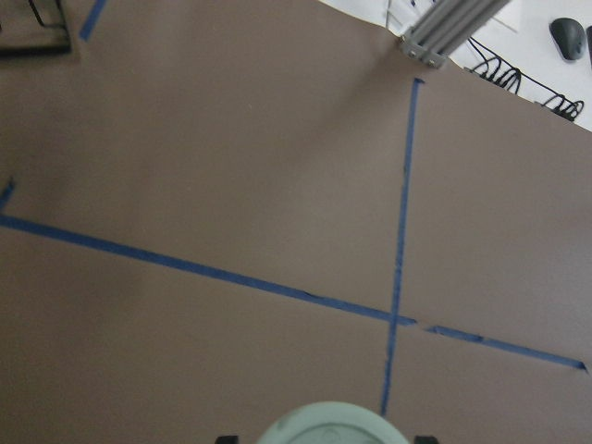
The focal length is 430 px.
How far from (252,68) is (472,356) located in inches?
16.69

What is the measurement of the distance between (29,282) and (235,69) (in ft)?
0.999

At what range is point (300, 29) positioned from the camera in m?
0.549

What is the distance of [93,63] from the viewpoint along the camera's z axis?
0.431 metres

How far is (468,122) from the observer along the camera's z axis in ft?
2.036

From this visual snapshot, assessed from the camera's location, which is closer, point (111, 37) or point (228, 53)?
point (111, 37)

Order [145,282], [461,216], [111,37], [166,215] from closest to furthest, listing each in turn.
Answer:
[145,282] < [166,215] < [111,37] < [461,216]

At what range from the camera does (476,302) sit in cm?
53.1

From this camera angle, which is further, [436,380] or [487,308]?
[487,308]

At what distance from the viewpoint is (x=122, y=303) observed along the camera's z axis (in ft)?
1.240

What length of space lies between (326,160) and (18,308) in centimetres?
33.7

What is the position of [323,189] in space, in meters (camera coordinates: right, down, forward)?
(0.031, -0.041, 0.492)

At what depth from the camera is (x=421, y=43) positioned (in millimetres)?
588

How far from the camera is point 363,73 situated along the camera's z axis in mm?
569

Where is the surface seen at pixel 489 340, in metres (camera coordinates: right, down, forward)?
(0.235, 0.141, 0.522)

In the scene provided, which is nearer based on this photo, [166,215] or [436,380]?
[166,215]

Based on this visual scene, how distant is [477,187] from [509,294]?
148mm

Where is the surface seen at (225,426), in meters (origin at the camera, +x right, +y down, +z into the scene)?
(-0.063, 0.179, 0.381)

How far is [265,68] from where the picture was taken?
0.510m

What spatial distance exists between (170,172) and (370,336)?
0.269m

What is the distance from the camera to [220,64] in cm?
48.8

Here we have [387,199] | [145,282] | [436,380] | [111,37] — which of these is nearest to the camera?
[145,282]

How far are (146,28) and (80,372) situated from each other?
1.158 ft
